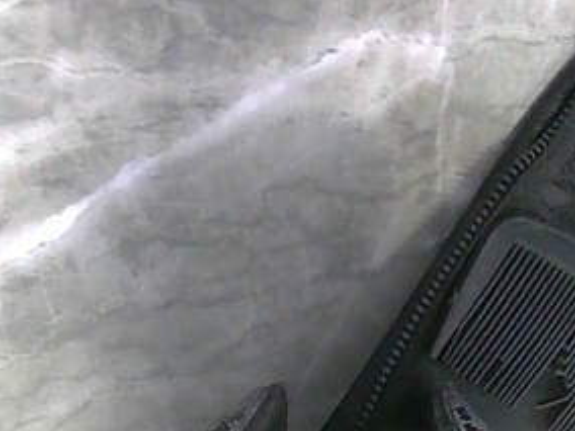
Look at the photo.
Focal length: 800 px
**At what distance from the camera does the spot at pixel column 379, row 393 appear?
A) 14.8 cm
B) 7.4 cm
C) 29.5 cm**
A) 14.8 cm

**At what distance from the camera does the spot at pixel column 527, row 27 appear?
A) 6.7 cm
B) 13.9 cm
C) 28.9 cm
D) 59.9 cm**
B) 13.9 cm

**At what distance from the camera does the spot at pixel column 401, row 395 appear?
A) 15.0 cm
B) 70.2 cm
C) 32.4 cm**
A) 15.0 cm

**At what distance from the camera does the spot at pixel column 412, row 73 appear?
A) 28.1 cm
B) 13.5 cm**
B) 13.5 cm

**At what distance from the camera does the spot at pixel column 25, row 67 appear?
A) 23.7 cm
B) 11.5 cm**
B) 11.5 cm

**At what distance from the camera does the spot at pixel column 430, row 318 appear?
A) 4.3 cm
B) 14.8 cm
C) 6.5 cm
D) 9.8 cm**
B) 14.8 cm

